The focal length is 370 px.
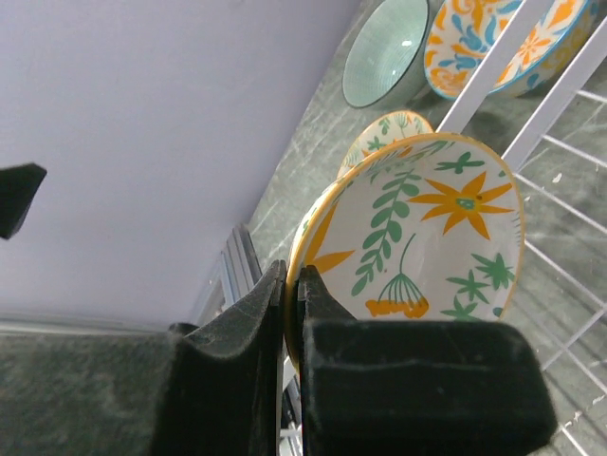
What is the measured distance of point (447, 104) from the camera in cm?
33.6

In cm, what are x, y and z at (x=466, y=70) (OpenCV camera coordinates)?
(12.4, -12.3, 29.4)

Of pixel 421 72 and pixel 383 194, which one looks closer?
pixel 383 194

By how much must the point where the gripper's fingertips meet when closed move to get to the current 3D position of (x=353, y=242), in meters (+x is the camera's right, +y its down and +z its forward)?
(0.021, -0.009, 0.010)

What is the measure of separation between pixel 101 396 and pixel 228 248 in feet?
2.27

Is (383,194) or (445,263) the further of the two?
(445,263)

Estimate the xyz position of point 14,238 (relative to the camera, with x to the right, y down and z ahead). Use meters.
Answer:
(-0.474, 0.022, 0.591)

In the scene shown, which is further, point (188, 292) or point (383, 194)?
point (188, 292)

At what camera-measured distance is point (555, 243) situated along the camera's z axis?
23.1 centimetres

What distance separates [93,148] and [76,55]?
0.423 ft

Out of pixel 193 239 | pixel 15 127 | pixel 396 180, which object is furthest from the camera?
pixel 193 239

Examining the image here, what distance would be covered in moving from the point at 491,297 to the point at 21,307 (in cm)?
78.3

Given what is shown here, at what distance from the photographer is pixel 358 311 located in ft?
0.55

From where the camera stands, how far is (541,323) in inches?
8.94

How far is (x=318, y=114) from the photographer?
547 millimetres

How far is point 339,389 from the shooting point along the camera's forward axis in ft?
0.10

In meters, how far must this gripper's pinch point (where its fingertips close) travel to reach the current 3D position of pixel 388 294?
0.05

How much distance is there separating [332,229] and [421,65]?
22.0cm

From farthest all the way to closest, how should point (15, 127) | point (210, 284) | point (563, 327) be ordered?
1. point (210, 284)
2. point (15, 127)
3. point (563, 327)

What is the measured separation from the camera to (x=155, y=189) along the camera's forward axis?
617 millimetres

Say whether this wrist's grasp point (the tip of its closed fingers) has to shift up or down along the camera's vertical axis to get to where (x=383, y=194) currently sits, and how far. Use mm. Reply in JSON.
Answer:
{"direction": "up", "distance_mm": 30}

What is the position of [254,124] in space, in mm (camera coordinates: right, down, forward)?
(-91, -163, 605)

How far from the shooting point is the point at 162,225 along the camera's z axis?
658 millimetres

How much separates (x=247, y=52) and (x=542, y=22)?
0.39m

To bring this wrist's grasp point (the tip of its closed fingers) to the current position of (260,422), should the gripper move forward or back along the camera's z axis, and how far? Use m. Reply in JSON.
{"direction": "back", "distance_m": 0.087}

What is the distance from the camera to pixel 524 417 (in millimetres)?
29

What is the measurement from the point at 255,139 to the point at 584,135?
1.563 feet
